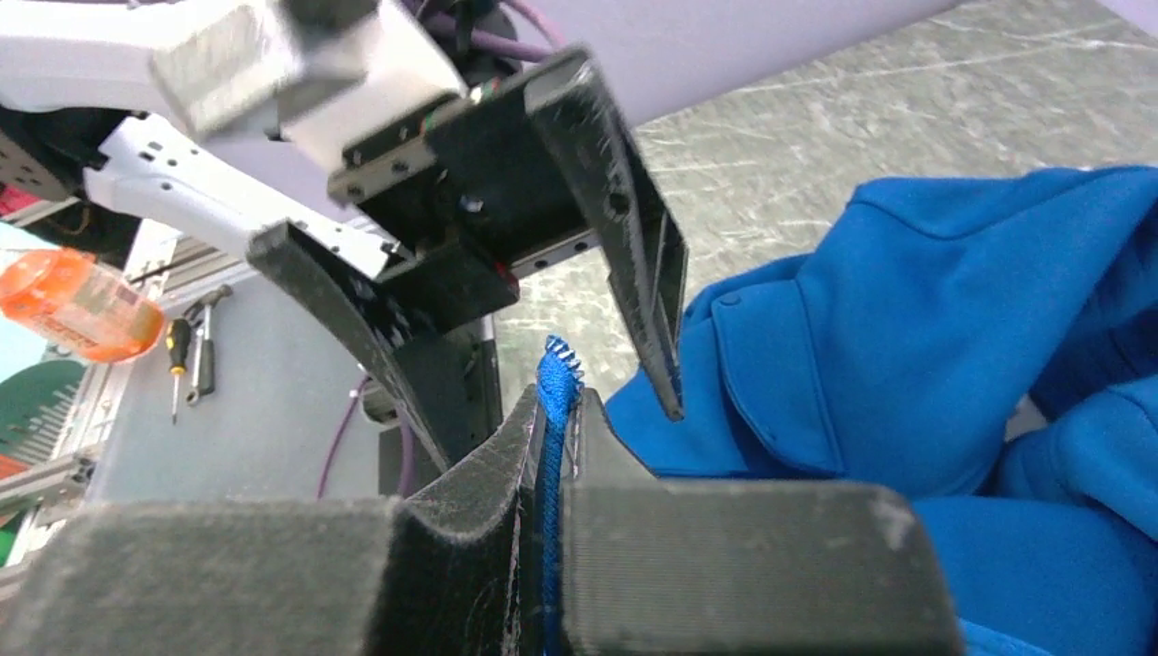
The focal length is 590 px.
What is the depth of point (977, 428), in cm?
33.7
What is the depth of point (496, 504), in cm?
7.4
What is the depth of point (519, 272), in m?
0.268
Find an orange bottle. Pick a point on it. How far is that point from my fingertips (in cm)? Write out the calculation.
Where the fingertips would meet: at (566, 399), depth ≈ 14.9 cm
Orange bottle: at (66, 297), depth ≈ 67.6 cm
Ahead = object depth - fingertip depth = 67.6 - 14.9 = 52.7 cm
Right of the fingertips ≈ -59.9 cm
Down from the fingertips ≈ -5.1 cm
Distance = √(ahead² + right² + down²) = √(52.7² + (-59.9)² + (-5.1)²) = 79.9 cm
